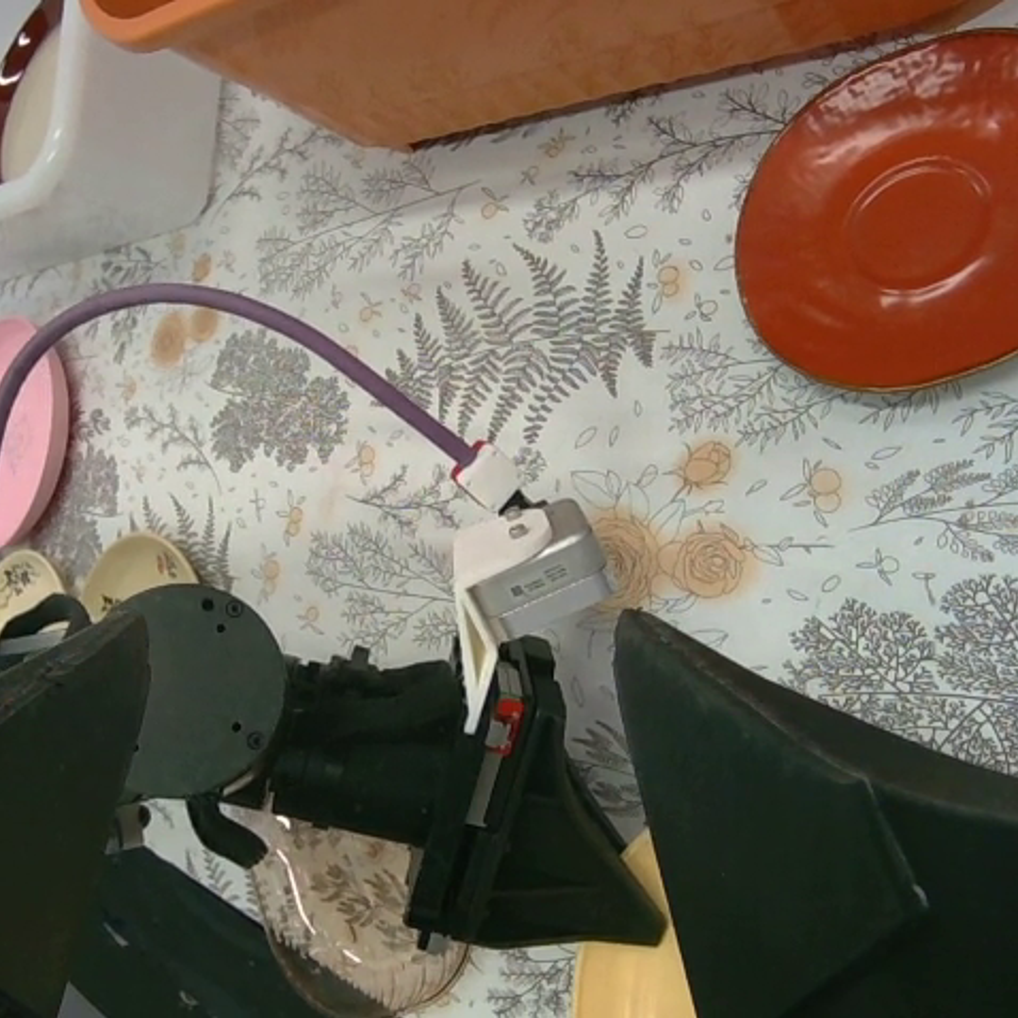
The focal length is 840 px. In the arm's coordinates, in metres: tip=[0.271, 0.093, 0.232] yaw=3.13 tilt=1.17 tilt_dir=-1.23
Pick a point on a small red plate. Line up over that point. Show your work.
Small red plate: at (906, 222)
Where the gripper would land: (758, 645)
Offset right in the picture: about 0.064 m
Offset up in the picture: about 0.144 m
Picture right, in the arm's axes = (cos(yaw), sin(yaw)) = (cos(3.13), sin(3.13)) = (-1.000, 0.012)
Picture up, in the arm's axes = (-sin(yaw), cos(yaw)) = (-0.012, -1.000)
Move = offset right * picture right + offset up * picture up = 0.064 * (-1.000, 0.012) + 0.144 * (-0.012, -1.000) = (-0.066, -0.143) m
Target = tip + move = (0.271, 0.093) + (-0.066, -0.143) = (0.205, -0.050) m
Distance to move = sqrt((-0.066)^2 + (-0.143)^2) = 0.157 m
Lined up before moving (within 0.02 m)? 0.157 >= 0.02, so no
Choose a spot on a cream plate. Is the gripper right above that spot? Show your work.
Cream plate: at (143, 563)
Where the gripper would land: (758, 645)
Offset right in the picture: about -0.390 m
Offset up in the picture: about 0.060 m
Picture right, in the arm's axes = (cos(yaw), sin(yaw)) = (cos(3.13), sin(3.13)) = (-1.000, 0.012)
Picture up, in the arm's axes = (-sin(yaw), cos(yaw)) = (-0.012, -1.000)
Move = offset right * picture right + offset up * picture up = -0.390 * (-1.000, 0.012) + 0.060 * (-0.012, -1.000) = (0.389, -0.065) m
Target = tip + move = (0.271, 0.093) + (0.389, -0.065) = (0.660, 0.028) m
Distance to move = sqrt(0.389^2 + (-0.065)^2) = 0.394 m
Lined up (within 0.02 m)? 0.394 >= 0.02, so no
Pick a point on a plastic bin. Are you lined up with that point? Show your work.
Plastic bin: at (390, 73)
Where the gripper would land: (758, 645)
Offset right in the picture: about -0.104 m
Offset up in the picture: about 0.239 m
Picture right, in the arm's axes = (cos(yaw), sin(yaw)) = (cos(3.13), sin(3.13)) = (-1.000, 0.012)
Picture up, in the arm's axes = (-sin(yaw), cos(yaw)) = (-0.012, -1.000)
Move = offset right * picture right + offset up * picture up = -0.104 * (-1.000, 0.012) + 0.239 * (-0.012, -1.000) = (0.101, -0.240) m
Target = tip + move = (0.271, 0.093) + (0.101, -0.240) = (0.372, -0.147) m
Distance to move = sqrt(0.101^2 + (-0.240)^2) = 0.260 m
Lined up (within 0.02 m)? 0.260 >= 0.02, so no
